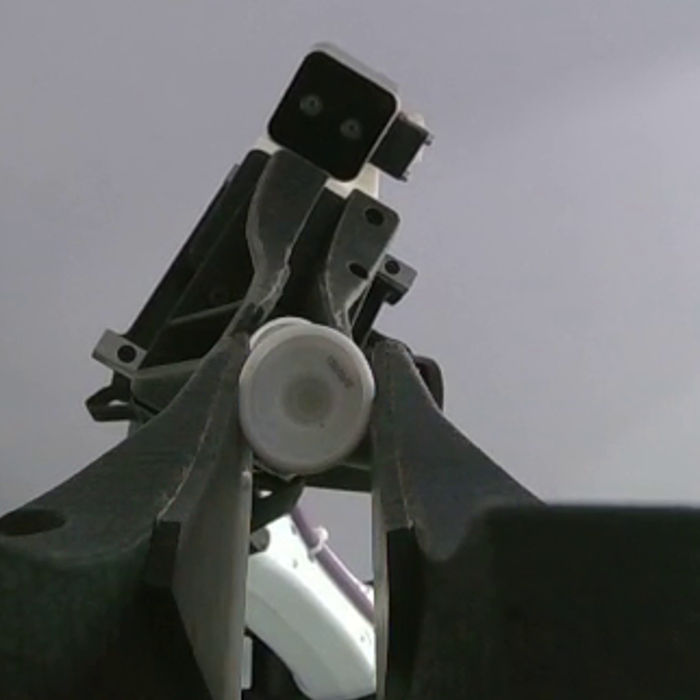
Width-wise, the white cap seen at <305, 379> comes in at 0.018m.
